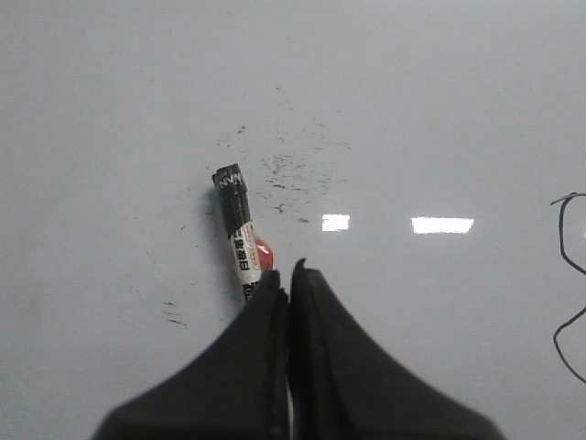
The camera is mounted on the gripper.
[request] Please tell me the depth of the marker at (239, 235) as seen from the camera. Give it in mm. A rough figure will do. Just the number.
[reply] 296
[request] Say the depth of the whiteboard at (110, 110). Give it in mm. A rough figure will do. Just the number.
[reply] 331
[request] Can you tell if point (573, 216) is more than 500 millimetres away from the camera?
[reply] no
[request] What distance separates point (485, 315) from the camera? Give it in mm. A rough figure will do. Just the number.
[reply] 316
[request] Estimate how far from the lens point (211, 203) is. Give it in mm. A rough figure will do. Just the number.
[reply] 324
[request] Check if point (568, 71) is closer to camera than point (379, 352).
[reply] no
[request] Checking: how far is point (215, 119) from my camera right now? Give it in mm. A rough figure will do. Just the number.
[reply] 331
